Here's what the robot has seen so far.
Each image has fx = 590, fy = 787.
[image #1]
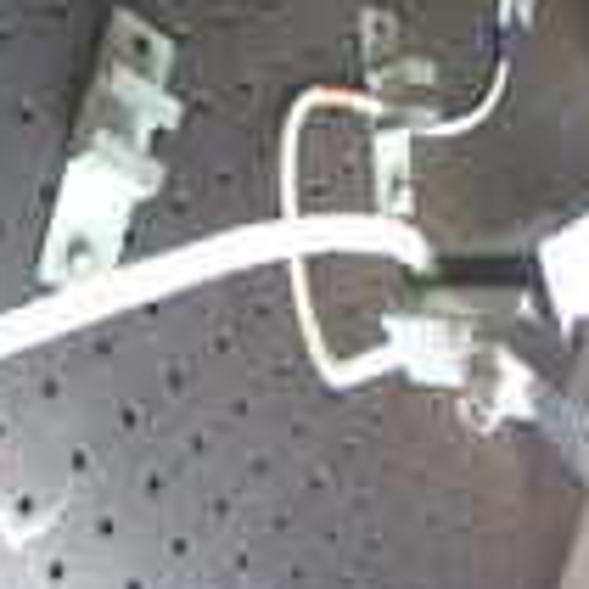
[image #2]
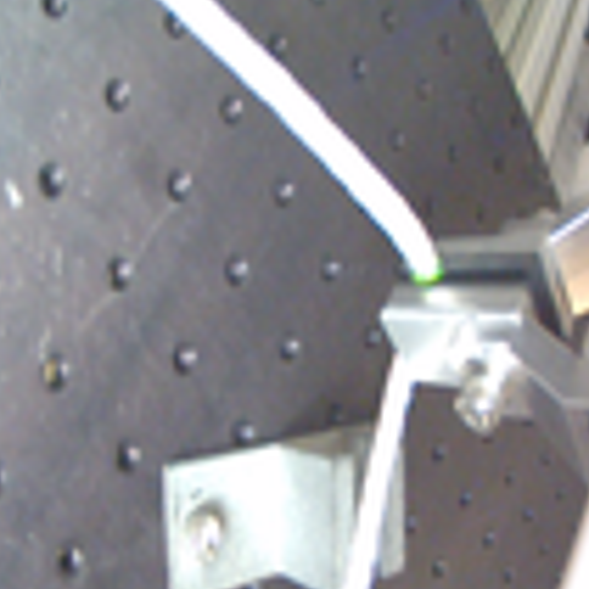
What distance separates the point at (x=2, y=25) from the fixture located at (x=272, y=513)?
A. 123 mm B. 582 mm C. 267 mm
A
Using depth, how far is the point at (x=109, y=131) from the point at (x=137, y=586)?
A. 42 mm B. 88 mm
B
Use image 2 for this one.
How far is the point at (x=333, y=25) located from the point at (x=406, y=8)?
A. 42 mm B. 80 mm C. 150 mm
A
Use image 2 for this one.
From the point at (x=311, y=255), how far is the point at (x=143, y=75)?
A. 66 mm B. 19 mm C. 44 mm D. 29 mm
A
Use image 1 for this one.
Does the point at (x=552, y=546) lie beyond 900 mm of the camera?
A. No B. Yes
A
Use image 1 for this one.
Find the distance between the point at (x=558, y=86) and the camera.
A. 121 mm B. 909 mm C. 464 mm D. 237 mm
C
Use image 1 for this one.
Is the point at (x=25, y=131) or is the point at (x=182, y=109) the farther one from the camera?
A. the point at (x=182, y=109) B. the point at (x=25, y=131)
A
